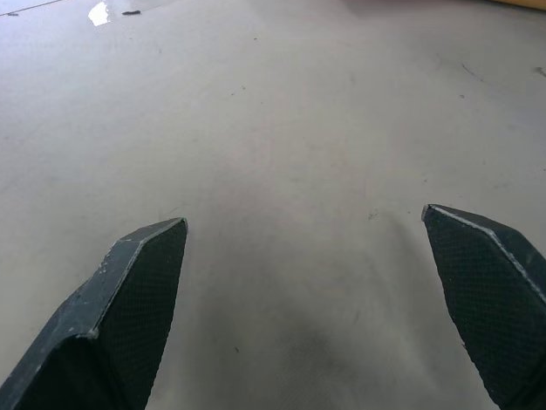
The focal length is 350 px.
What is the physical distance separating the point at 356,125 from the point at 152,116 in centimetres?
8.8

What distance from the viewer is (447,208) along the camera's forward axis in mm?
93

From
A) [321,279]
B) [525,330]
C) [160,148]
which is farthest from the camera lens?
[160,148]

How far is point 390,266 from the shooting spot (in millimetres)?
111

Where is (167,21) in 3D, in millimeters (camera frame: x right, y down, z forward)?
(-58, -101, 189)

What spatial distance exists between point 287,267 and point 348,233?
0.081ft

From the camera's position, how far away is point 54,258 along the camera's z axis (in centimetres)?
11.0

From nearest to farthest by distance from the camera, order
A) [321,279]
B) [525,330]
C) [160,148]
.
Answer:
[525,330]
[321,279]
[160,148]

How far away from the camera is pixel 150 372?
0.072 meters

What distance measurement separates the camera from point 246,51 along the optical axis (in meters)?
0.176

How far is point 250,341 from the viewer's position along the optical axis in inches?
3.81

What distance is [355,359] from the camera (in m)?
0.095

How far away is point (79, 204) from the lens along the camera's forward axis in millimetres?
123

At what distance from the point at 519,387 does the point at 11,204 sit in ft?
0.504

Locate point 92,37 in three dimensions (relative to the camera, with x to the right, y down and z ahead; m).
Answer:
(-0.094, -0.087, 0.179)

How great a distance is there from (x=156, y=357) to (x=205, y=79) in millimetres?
128

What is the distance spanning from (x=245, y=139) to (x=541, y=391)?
4.64 inches

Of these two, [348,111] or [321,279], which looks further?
[348,111]

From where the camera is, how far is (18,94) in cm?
15.5

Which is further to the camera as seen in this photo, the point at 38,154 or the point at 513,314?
the point at 38,154

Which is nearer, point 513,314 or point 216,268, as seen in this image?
point 513,314

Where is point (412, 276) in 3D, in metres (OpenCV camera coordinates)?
(0.044, 0.023, 0.108)

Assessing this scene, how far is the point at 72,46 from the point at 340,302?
0.179 m
